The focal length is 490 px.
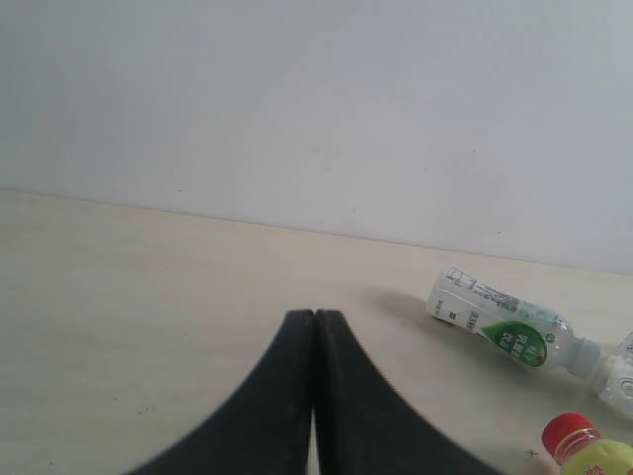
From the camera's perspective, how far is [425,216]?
75.3 cm

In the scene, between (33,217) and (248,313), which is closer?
(248,313)

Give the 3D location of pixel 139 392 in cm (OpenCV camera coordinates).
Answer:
(-13.6, 13.7, 38.2)

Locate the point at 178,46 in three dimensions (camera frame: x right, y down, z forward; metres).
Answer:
(-0.163, -0.203, 0.587)

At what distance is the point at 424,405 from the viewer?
1.445 ft

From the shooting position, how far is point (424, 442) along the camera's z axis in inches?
2.59

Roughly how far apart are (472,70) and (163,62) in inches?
15.81

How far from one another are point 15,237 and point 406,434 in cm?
58.4

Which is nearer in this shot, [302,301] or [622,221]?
[302,301]

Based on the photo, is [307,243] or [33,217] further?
[307,243]

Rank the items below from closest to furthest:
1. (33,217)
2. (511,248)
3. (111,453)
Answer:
1. (111,453)
2. (33,217)
3. (511,248)

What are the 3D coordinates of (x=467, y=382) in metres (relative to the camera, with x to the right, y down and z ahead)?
(0.151, 0.165, 0.484)

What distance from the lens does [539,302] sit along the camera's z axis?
68.4 centimetres

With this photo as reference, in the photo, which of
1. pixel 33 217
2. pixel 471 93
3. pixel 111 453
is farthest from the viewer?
pixel 471 93

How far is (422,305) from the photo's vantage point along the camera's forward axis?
0.602m

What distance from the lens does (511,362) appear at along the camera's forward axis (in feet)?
1.751

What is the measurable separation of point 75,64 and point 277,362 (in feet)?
1.965

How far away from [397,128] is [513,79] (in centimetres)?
17.3

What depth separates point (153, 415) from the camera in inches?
14.35

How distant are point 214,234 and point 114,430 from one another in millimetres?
330

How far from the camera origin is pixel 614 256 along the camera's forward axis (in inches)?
33.25

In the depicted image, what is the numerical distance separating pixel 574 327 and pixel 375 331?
0.963ft

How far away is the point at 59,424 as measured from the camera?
13.42 inches
